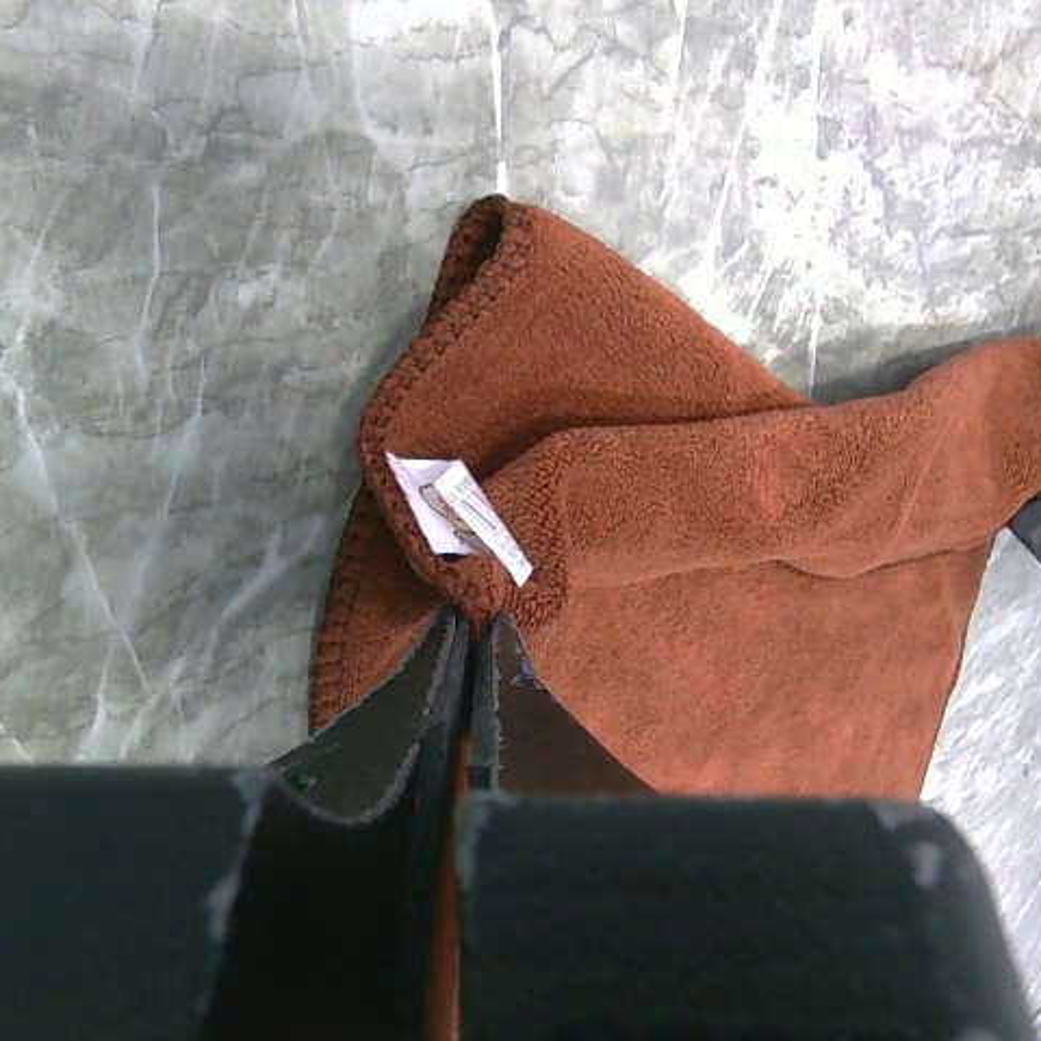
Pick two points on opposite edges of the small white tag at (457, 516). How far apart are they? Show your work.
True size ≈ 1.3 cm
Edge pixels: (428, 536), (484, 499)
Size in pixels = √((484 - 428)² + (536 - 499)²) = 67 px
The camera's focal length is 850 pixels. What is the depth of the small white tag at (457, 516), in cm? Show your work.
Depth = focal length · true size / size in pixels = 850 · 1.3 / 67 = 16.5 cm
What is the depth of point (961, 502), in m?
0.26
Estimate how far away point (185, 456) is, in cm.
14.8
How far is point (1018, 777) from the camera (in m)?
0.46
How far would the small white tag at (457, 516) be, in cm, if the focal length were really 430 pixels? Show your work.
Depth = focal length · true size / size in pixels = 430 · 1.3 / 67 = 8.3 cm
